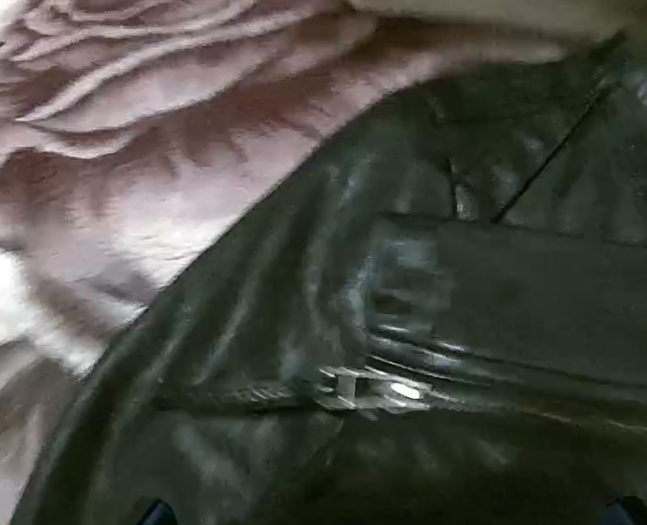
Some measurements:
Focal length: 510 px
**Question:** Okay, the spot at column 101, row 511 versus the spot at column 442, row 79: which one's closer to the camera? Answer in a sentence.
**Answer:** For the spot at column 101, row 511 versus the spot at column 442, row 79, closer to the camera is the spot at column 101, row 511.

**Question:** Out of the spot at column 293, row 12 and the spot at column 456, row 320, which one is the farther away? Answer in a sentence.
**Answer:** Checking the spot at column 293, row 12 against the spot at column 456, row 320, the farther from the camera turns out to be the spot at column 293, row 12.

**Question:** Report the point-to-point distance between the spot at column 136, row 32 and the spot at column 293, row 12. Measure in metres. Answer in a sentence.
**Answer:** The distance from the spot at column 136, row 32 to the spot at column 293, row 12 is 0.113 meters.

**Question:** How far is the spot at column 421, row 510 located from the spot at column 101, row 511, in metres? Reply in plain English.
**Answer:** Straight-line distance, the spot at column 421, row 510 to the spot at column 101, row 511: 0.104 meters.

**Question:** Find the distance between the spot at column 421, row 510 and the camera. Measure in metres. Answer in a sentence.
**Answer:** The estimated depth of the spot at column 421, row 510 from the camera is 0.131 meters.

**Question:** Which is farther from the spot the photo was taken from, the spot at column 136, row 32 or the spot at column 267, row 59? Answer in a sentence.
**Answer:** Of the spot at column 136, row 32 and the spot at column 267, row 59, the one farther from the camera is the spot at column 136, row 32.

